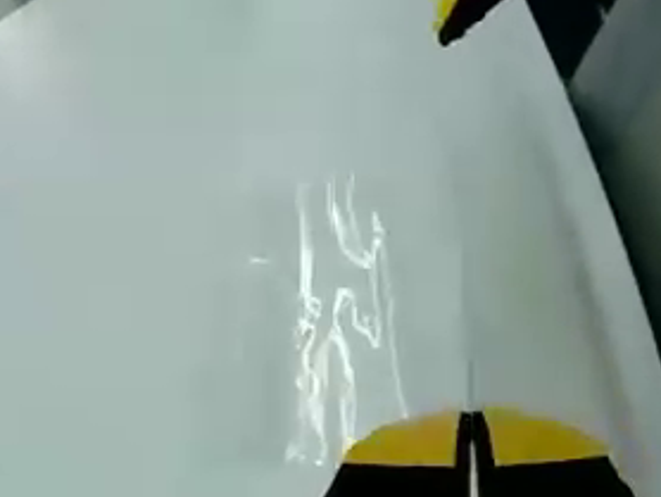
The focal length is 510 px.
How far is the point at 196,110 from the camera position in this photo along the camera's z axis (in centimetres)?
39.9

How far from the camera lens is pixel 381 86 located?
342mm

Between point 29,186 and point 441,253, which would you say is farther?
point 29,186

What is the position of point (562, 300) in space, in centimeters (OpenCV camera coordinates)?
(11.7, 3.0, 23.8)

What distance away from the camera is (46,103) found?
512mm

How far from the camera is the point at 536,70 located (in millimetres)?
303

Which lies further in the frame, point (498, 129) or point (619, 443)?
point (498, 129)

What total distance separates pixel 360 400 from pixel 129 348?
166 millimetres

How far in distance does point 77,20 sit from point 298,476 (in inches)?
25.41

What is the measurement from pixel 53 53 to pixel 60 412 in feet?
1.560

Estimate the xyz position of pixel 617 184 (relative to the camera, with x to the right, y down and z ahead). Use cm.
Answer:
(17.0, -3.6, 26.4)

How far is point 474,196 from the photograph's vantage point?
11.07 inches

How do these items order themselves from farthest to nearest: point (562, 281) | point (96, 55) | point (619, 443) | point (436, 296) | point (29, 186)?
point (96, 55), point (29, 186), point (436, 296), point (562, 281), point (619, 443)

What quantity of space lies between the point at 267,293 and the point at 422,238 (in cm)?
9.8

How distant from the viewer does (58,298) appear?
36.7 cm

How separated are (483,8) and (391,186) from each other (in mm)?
170

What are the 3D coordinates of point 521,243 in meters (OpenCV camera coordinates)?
(0.103, -0.001, 0.259)

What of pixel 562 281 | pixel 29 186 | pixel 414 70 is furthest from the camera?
pixel 29 186

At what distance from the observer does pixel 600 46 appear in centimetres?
24.6

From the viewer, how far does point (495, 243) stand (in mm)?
264

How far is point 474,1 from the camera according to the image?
0.438 feet

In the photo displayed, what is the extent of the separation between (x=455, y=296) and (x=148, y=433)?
0.209m
